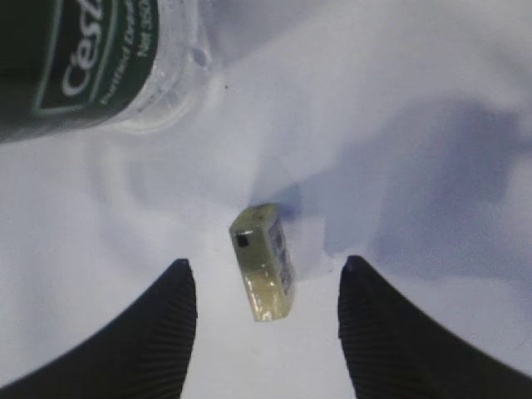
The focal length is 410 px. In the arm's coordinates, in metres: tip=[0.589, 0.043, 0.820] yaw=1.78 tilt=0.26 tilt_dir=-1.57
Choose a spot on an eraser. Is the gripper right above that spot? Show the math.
Eraser: pixel (263, 263)
Where the gripper would land: (267, 259)
Offset right in the image ≈ -0.001 m
Offset up in the image ≈ -0.001 m
Image right, in the arm's axes = (cos(yaw), sin(yaw)) = (cos(1.78), sin(1.78)) = (-0.208, 0.978)
Image up, in the arm's axes = (-sin(yaw), cos(yaw)) = (-0.978, -0.208)
Move = offset right * image right + offset up * image up = -0.001 * (-0.208, 0.978) + (-0.001) * (-0.978, -0.208) = (0.001, -0.001) m
New position = tip + move = (0.589, 0.043) + (0.001, -0.001) = (0.590, 0.042) m
Length of the move = sqrt(0.001^2 + (-0.001)^2) = 0.001 m
Lined up (within 0.02 m)? 0.001 < 0.02, so yes
